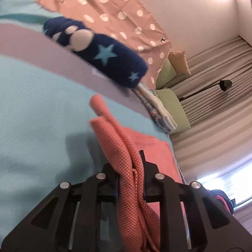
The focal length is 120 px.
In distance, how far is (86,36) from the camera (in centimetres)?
22.4

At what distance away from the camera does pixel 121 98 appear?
291 mm

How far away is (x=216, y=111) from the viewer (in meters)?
1.102

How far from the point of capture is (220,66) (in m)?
1.078

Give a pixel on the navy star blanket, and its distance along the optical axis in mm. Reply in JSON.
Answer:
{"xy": [98, 52], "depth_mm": 249}

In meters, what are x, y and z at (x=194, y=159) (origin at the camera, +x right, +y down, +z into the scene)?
(0.810, 0.413, 1.216)

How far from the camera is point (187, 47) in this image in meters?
1.178

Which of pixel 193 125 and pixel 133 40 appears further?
pixel 193 125

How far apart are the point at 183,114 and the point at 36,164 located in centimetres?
133.0

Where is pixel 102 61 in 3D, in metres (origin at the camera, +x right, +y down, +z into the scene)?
(-0.061, -0.161, 0.265)

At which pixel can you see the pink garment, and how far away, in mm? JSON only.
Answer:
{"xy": [115, 143], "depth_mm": 95}

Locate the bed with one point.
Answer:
(22,116)

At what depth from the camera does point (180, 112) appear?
120.4 centimetres

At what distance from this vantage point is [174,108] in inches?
47.91

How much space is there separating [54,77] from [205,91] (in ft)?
5.168

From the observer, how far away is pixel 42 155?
93mm

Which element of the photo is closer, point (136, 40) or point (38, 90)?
point (38, 90)

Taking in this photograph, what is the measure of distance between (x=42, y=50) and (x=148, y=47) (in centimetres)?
98.6

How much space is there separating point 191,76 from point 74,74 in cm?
164.2

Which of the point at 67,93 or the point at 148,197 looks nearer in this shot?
the point at 148,197
